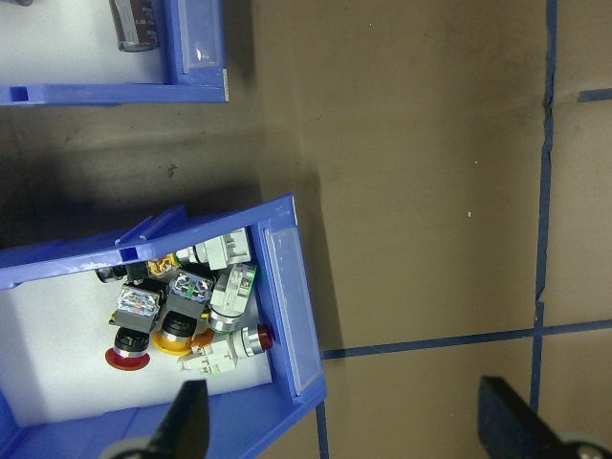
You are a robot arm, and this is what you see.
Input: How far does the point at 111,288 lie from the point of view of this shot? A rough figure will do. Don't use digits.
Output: Sixteen inches
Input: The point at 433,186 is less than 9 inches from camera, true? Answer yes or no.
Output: No
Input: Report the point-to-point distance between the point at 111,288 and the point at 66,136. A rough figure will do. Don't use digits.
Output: Six inches
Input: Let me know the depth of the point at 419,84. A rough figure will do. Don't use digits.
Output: Sixteen inches
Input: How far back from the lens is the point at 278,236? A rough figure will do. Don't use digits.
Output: Fourteen inches
